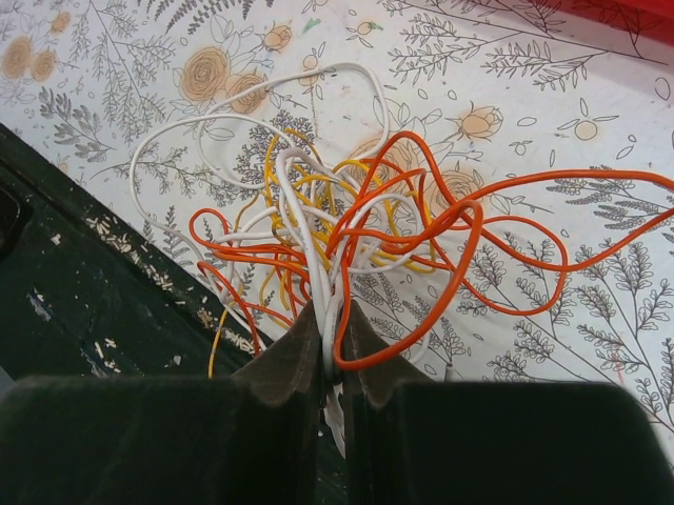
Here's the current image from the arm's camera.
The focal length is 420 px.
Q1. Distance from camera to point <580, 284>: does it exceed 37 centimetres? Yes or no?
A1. no

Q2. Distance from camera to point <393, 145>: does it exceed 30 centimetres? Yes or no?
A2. no

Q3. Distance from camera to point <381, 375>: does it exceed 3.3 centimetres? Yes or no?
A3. yes

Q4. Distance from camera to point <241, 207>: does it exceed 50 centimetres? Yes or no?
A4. no

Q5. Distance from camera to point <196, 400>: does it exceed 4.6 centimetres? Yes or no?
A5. no

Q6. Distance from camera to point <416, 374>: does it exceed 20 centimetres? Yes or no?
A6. no

